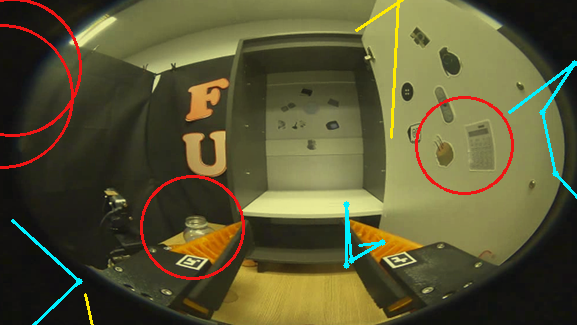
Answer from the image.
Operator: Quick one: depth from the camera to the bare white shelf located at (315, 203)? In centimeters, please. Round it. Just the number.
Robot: 51
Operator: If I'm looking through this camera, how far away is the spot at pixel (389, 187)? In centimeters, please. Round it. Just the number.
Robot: 35
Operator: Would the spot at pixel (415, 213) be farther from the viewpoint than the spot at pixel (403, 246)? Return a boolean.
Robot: true
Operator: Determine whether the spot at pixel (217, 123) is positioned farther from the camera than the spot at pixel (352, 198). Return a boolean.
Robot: true
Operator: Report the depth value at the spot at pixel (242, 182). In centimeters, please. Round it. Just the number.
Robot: 48
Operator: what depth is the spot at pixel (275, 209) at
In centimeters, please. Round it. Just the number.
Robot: 47
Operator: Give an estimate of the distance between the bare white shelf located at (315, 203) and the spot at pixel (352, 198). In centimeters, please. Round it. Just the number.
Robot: 11
